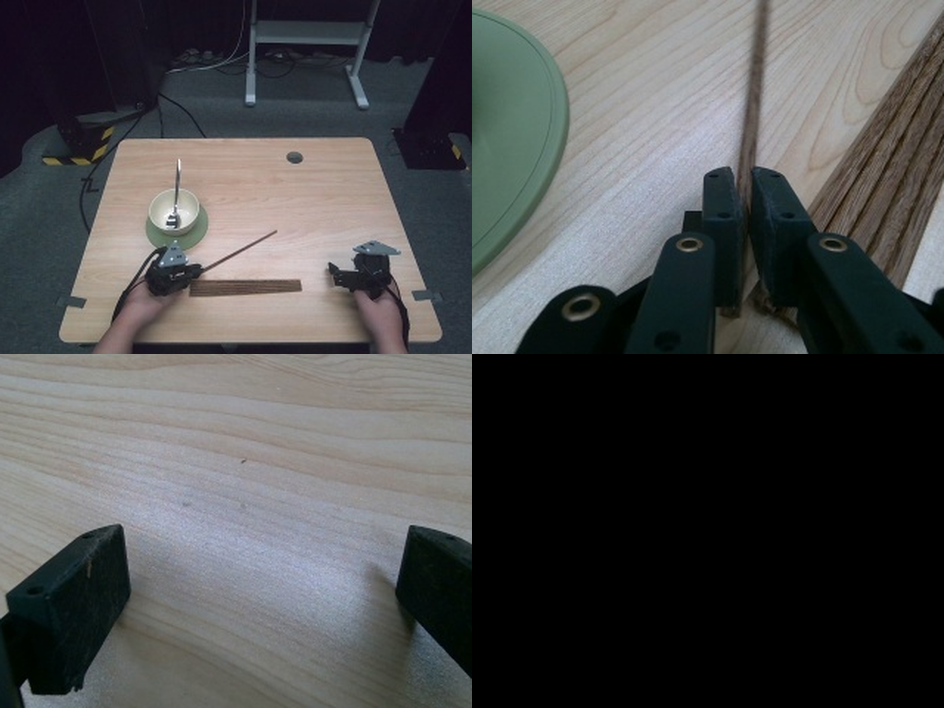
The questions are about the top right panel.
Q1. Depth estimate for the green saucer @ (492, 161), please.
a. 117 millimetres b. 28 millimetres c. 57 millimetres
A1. a

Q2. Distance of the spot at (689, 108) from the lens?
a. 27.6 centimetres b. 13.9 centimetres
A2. b

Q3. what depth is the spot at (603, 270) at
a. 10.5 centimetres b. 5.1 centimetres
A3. a

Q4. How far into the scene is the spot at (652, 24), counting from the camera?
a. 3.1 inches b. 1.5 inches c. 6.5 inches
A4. c

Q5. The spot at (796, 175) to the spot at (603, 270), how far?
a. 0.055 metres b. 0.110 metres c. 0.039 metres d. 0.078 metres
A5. d

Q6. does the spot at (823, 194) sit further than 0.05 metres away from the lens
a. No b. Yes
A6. b

